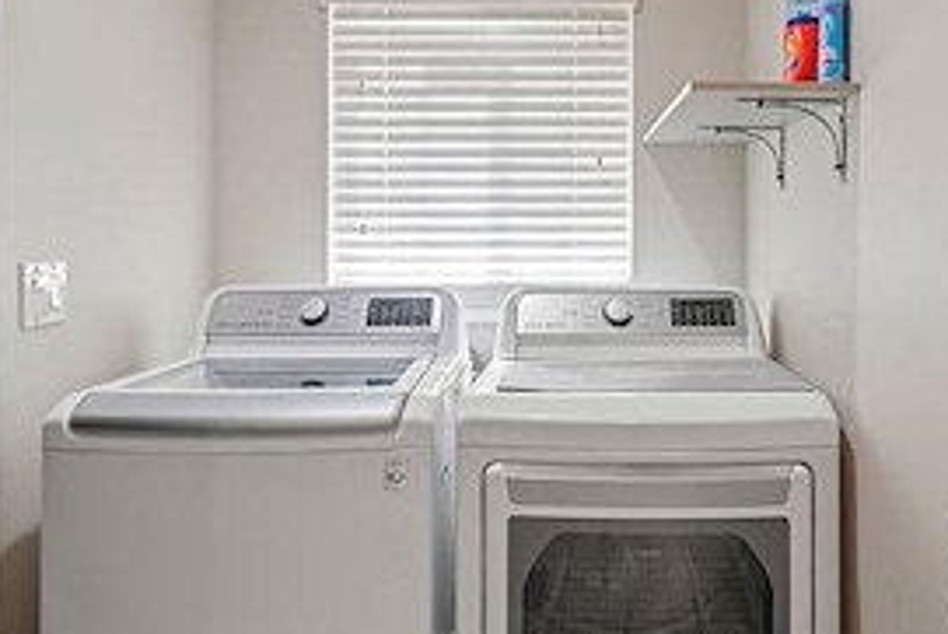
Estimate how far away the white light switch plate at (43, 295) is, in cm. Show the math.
Endpoints: (43, 260), (43, 328)
Physical span ≈ 12.8 cm
Apparent span = 328 - 260 = 68 px
Focal length ≈ 980 px
Distance = focal length × physical span / apparent span = 980 × 12.8 / 68 = 184.5 cm
